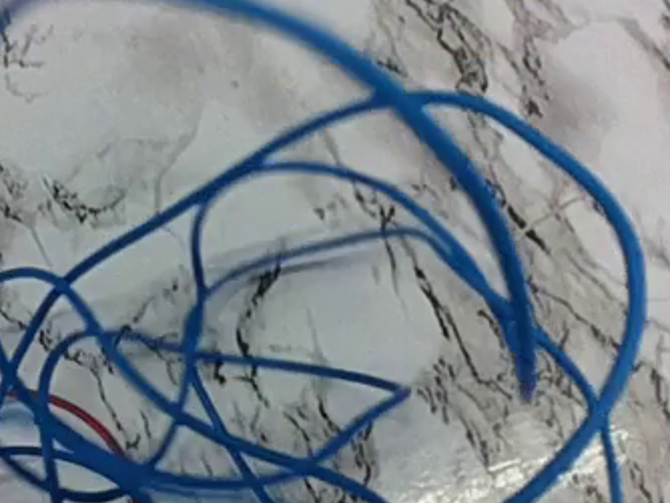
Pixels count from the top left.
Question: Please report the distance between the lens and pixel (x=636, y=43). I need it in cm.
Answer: About 17.4 cm

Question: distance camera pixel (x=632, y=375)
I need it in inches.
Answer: About 5.5 in

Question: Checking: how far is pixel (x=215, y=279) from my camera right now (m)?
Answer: About 0.148 m

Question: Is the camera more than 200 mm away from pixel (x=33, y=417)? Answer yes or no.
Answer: No

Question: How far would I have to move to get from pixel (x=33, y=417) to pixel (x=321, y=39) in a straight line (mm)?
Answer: About 115 mm

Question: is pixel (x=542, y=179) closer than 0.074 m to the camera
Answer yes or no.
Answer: No

